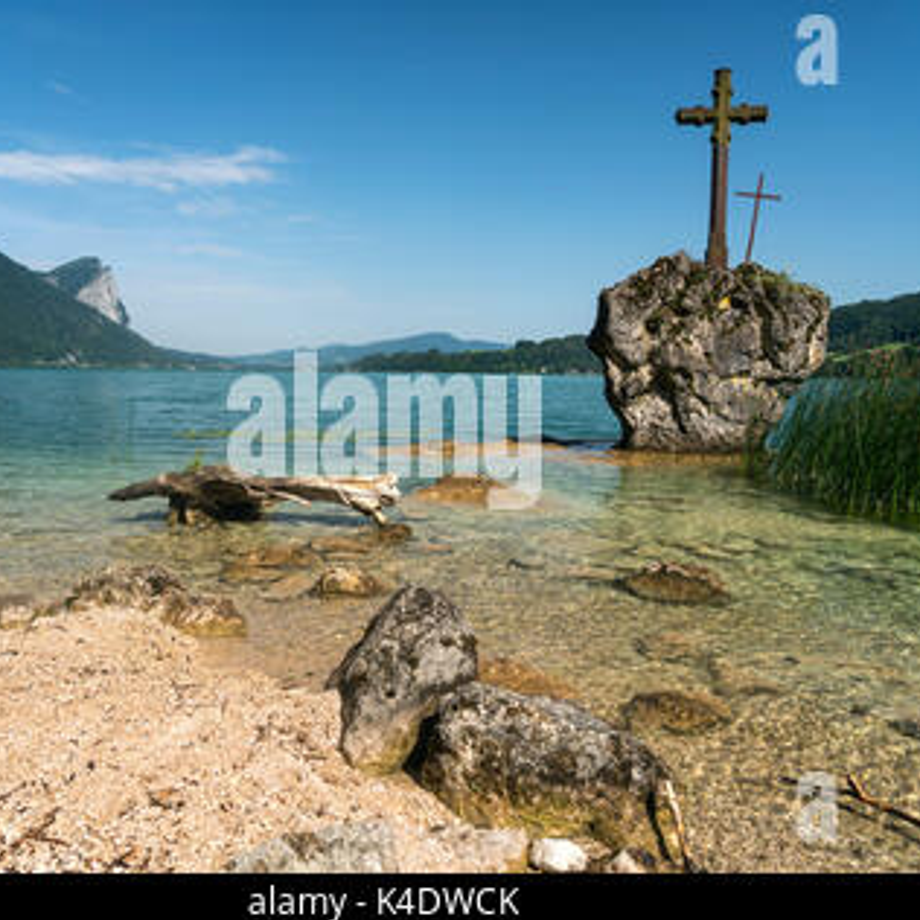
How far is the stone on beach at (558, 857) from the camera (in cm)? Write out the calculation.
Opposite edges: (528, 854), (590, 857)
Physical size ≈ 24.0 cm
Apparent size = √((590 - 528)² + (857 - 854)²) = 62 px
Focal length ≈ 700 px
Depth = focal length · physical size / apparent size = 700 · 24.0 / 62 = 271.0 cm
